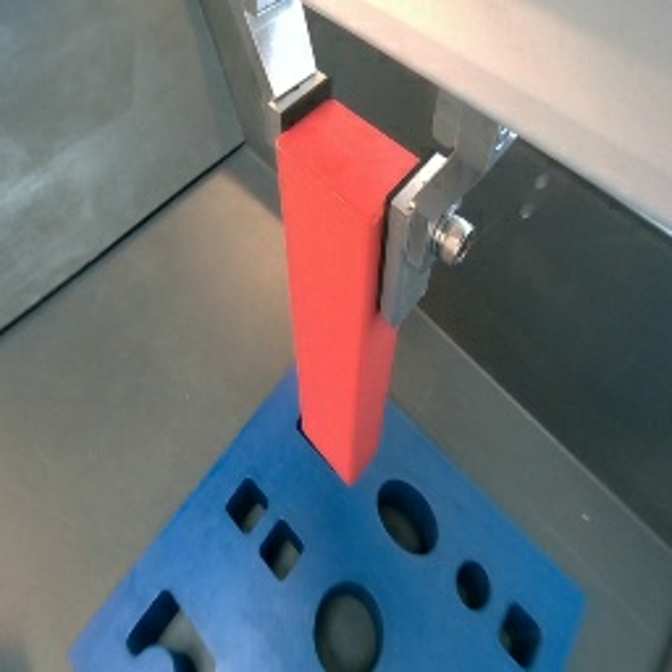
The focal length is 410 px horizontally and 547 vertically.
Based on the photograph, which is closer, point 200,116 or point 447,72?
point 447,72

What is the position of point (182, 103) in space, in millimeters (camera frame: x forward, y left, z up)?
(467, 168, 200)

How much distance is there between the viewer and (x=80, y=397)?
362 mm

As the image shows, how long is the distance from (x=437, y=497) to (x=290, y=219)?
202 millimetres

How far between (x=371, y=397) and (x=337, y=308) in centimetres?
4.8

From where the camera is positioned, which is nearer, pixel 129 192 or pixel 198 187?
pixel 129 192

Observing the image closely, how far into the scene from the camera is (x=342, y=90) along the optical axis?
38.9 cm

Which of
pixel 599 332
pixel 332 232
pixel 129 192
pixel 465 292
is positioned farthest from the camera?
pixel 129 192

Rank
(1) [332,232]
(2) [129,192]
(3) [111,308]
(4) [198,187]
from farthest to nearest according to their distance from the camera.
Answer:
(4) [198,187]
(2) [129,192]
(3) [111,308]
(1) [332,232]

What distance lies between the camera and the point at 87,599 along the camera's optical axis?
29.5cm

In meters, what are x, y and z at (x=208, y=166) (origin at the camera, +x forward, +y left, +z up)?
(0.485, 0.142, 0.151)

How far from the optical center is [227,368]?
1.230ft

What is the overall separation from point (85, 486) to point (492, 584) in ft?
1.017

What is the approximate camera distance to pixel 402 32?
0.082m

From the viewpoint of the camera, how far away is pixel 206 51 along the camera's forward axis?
0.478 metres

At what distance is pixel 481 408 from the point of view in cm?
36.3

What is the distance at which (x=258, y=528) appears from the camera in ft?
0.887

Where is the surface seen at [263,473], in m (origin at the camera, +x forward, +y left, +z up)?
(0.286, 0.045, -0.072)

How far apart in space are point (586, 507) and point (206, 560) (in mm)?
295

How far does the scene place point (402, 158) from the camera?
11.8 centimetres

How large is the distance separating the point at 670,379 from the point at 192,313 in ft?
1.266

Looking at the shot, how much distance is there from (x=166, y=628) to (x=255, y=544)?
3.29 inches

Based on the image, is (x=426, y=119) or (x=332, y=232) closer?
(x=332, y=232)
